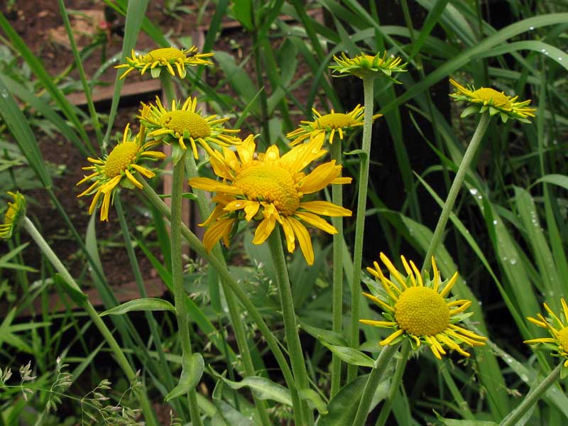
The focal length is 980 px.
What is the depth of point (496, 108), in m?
0.498
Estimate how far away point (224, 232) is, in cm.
42.4
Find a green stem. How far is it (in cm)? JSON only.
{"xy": [360, 222], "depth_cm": 49.7}
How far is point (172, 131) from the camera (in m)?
0.423
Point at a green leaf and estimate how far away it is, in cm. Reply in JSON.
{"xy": [260, 388], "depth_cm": 49.0}
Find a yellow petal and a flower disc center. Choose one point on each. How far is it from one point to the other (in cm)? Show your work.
Yellow petal: pixel (324, 208), depth ≈ 42.2 cm
Flower disc center: pixel (269, 187), depth ≈ 41.5 cm
Offset across the image ≈ 2.5 cm
Depth offset = 42.2 − 41.5 = 0.7 cm
Straight-line distance = √(offset across the image² + depth offset²) = √(2.5² + 0.7²) = 2.6 cm
